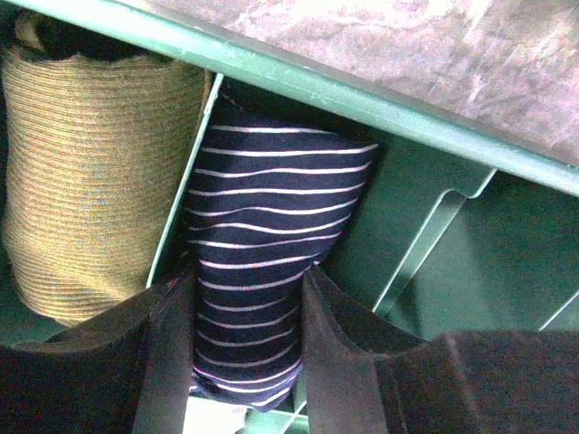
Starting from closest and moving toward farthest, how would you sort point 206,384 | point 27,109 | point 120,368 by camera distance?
point 120,368, point 27,109, point 206,384

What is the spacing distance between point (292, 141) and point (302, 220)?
0.97 inches

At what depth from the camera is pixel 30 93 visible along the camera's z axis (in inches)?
3.34

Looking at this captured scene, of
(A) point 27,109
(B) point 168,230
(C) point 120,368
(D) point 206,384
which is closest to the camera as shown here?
(C) point 120,368

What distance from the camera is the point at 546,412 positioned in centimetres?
3.1

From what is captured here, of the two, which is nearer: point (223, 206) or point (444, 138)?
point (444, 138)

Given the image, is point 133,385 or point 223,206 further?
point 223,206

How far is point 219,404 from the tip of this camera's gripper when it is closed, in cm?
6.8

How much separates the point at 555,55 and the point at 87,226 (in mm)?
174

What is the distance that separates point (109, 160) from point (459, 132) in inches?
3.10

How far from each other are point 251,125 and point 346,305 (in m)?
0.051

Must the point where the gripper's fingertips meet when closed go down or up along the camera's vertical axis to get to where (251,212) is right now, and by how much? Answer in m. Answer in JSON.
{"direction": "up", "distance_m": 0.019}

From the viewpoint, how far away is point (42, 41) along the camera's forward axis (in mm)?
87

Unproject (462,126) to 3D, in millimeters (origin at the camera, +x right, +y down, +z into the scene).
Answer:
(32, -17, 74)

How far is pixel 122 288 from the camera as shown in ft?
0.424

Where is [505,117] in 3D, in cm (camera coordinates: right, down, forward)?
(8.7, -4.0, 16.4)

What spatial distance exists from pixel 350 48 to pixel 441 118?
0.083 metres

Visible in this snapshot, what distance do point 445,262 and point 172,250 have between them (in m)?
0.125

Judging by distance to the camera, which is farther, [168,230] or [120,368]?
[168,230]

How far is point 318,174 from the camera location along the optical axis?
0.111 metres

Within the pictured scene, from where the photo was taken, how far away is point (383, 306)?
0.704 ft

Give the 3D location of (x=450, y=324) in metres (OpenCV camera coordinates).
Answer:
(0.069, 0.046, 0.172)

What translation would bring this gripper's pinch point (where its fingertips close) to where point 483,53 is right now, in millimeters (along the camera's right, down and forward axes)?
(87, -79, 0)

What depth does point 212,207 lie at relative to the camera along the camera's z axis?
0.114 metres

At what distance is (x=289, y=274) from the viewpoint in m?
0.125

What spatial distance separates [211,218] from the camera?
0.116 m

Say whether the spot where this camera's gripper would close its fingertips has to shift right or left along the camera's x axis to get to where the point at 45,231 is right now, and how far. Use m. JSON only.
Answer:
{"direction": "left", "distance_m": 0.053}
